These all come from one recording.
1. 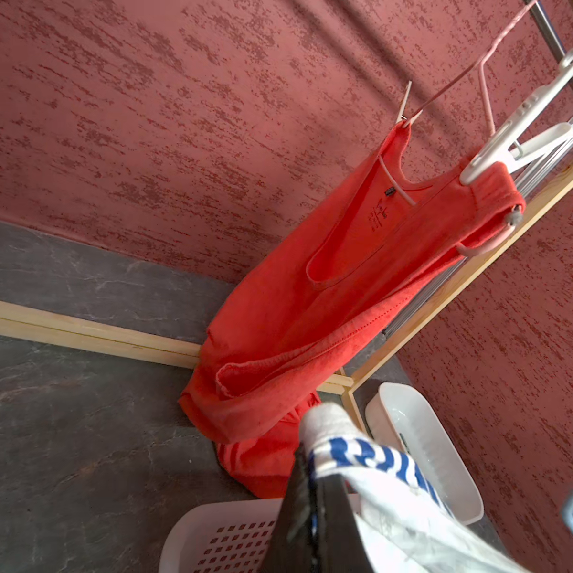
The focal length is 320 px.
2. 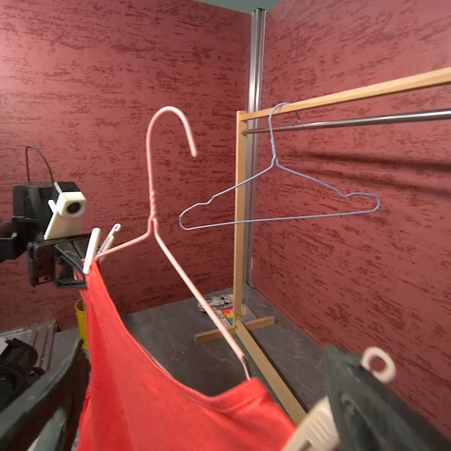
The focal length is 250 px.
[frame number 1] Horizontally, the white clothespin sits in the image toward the right.
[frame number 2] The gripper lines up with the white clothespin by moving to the left.
